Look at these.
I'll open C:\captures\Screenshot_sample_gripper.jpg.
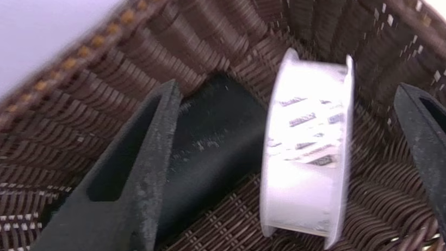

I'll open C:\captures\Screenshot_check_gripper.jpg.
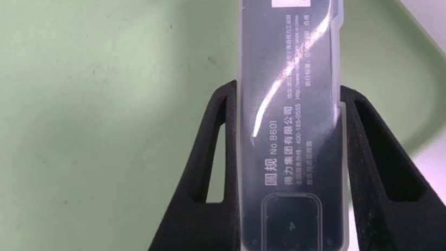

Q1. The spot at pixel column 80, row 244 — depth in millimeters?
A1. 207 mm.

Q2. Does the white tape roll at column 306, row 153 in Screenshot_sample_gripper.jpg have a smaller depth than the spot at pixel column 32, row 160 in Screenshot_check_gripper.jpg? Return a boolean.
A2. True

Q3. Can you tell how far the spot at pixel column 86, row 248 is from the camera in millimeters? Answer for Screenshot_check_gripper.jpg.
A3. 207 mm.

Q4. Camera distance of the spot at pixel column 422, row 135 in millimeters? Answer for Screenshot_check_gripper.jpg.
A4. 195 mm.

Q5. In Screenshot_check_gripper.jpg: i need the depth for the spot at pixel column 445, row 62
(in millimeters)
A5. 192 mm.

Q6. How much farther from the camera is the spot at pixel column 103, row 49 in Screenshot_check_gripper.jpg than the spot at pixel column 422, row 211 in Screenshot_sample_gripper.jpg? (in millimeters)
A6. 57 mm.

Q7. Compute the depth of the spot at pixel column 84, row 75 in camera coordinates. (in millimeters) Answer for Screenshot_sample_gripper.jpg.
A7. 211 mm.

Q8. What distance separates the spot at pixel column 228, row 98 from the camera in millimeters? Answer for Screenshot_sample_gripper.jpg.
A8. 241 mm.

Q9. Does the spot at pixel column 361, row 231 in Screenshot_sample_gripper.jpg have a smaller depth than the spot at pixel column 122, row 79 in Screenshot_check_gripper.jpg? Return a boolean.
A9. True

